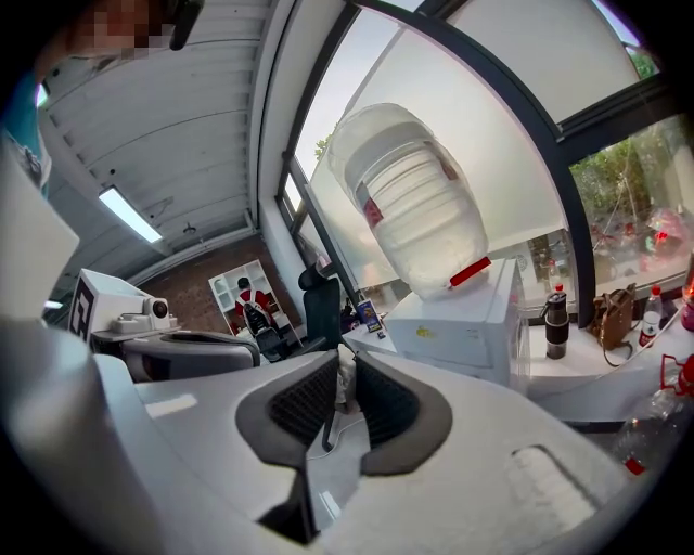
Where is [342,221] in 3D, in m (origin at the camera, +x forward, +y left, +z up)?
(1.438, 0.053, 0.460)

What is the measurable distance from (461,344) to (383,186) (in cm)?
32.8

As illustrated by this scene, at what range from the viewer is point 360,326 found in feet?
5.280

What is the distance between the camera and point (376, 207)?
32.6 cm

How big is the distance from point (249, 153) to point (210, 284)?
7.280ft

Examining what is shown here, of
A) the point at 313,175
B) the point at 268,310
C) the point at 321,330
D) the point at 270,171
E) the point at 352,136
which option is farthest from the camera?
the point at 268,310

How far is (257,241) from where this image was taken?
9.734 feet

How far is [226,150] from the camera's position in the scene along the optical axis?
4.448 ft

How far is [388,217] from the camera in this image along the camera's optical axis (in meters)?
0.314

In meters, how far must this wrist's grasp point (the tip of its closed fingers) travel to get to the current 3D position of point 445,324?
0.243

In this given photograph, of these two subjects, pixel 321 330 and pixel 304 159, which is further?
pixel 304 159

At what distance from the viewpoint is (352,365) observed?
0.312 ft

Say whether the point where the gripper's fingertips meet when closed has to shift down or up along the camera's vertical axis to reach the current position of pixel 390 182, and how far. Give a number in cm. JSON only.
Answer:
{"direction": "up", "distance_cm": 22.4}

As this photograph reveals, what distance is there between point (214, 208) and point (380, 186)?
2973mm

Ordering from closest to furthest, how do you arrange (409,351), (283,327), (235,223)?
(409,351) < (283,327) < (235,223)

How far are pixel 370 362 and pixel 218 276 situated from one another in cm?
327.6

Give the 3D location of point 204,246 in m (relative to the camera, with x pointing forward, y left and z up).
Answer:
(2.346, 2.548, 0.464)

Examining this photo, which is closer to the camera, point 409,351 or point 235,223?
point 409,351

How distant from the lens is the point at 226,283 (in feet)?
8.089

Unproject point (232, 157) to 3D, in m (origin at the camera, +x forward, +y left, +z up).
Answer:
(1.512, 1.411, 1.409)

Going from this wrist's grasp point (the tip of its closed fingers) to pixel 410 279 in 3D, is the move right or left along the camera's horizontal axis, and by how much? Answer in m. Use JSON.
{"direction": "right", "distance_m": 0.134}

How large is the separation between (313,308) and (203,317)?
99.12 inches

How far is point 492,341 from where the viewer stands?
0.195 meters

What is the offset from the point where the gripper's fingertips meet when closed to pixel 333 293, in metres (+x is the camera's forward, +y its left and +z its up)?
(1.050, 0.097, -0.093)

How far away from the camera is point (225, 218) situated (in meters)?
2.486

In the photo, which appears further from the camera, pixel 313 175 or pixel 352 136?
pixel 313 175

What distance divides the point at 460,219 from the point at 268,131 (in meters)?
1.887
